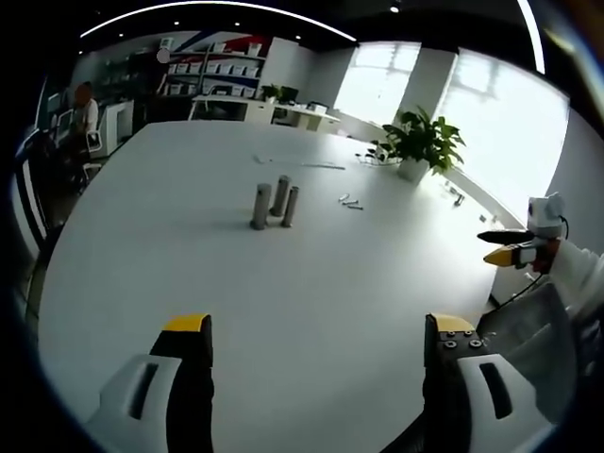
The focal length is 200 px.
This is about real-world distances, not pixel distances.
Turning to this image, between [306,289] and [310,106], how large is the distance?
4.24 m

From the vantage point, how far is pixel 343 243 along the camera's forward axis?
0.31 meters

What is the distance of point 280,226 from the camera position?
11.74 inches

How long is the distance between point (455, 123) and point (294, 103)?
290.7 centimetres

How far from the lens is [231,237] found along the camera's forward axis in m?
0.25

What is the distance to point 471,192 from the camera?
182.6cm

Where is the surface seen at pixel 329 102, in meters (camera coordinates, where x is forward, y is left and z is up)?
(4.048, -0.365, 3.033)

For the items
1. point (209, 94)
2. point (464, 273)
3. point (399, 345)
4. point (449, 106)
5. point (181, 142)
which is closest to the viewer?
point (399, 345)

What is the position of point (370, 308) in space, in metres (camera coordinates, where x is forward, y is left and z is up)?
(0.224, -0.068, -0.095)

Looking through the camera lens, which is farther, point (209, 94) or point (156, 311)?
point (209, 94)

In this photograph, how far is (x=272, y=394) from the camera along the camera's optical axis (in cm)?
12.1

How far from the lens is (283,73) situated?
165.44 inches

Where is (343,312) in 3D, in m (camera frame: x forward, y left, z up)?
(0.210, -0.033, -0.093)

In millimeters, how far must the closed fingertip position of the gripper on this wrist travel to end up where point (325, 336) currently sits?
81

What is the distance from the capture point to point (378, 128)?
3.01 m

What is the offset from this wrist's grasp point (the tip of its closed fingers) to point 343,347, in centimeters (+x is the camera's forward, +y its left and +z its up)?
(5.9, -2.6, -6.0)

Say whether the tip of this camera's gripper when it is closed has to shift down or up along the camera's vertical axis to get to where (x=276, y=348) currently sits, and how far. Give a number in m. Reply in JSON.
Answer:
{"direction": "down", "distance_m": 0.050}

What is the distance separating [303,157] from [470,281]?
58.5 centimetres

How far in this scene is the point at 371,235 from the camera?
35.5cm

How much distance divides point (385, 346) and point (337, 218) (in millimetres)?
239

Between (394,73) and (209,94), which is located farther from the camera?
(209,94)

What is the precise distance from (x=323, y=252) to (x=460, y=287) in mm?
290

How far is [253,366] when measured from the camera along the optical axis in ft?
0.45

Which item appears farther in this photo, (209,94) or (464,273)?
(209,94)

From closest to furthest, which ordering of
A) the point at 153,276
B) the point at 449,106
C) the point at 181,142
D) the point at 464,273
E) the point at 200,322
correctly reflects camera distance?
the point at 200,322
the point at 153,276
the point at 464,273
the point at 181,142
the point at 449,106

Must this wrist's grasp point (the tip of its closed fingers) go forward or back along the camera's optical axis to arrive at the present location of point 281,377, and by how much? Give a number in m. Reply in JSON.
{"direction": "forward", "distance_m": 0.020}

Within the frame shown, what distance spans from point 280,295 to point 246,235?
0.335 feet
